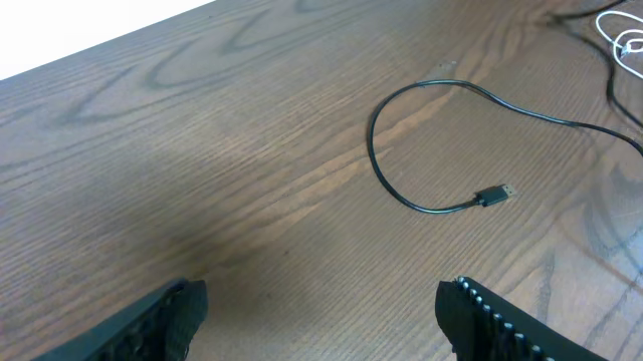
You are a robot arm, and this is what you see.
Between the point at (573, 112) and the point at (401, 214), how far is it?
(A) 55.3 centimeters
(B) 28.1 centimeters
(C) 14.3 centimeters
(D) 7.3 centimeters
B
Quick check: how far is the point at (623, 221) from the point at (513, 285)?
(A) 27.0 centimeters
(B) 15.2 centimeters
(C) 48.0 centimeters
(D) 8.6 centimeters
B
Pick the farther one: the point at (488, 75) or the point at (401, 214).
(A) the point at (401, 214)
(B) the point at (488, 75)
B
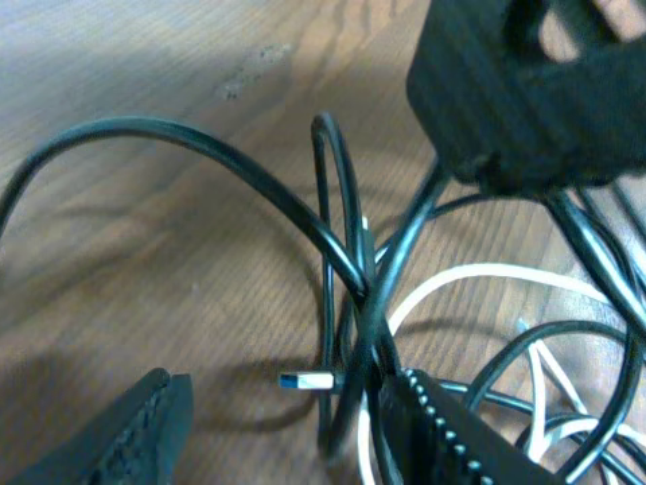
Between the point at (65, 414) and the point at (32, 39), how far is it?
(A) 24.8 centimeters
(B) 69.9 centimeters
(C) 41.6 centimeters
A
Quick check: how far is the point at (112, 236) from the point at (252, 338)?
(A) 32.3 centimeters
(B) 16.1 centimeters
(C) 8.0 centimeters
C
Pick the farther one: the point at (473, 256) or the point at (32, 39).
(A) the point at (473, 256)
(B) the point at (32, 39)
B
